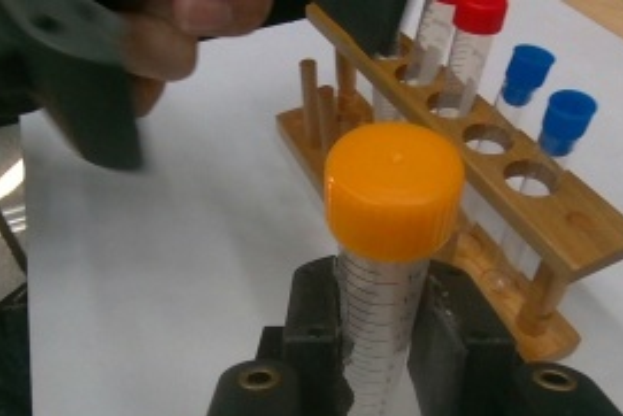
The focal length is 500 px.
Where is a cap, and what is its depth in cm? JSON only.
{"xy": [534, 60], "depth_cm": 19.0}
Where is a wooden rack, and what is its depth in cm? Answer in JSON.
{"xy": [580, 235], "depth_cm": 18.4}
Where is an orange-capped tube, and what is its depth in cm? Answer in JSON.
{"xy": [394, 166], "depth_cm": 6.0}
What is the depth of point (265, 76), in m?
0.421
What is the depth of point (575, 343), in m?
0.236
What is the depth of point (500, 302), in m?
0.251
